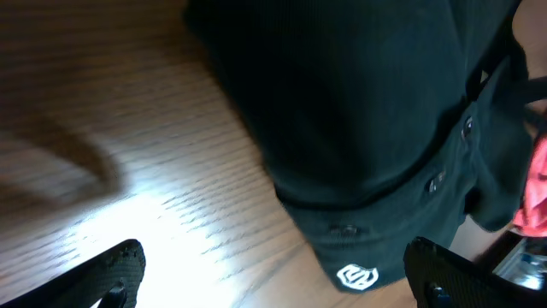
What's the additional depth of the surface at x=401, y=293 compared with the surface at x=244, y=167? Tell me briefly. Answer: 140 millimetres.
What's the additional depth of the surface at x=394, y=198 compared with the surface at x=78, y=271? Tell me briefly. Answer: 53 millimetres.
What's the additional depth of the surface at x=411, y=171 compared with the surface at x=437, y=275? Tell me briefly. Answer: 44 millimetres.
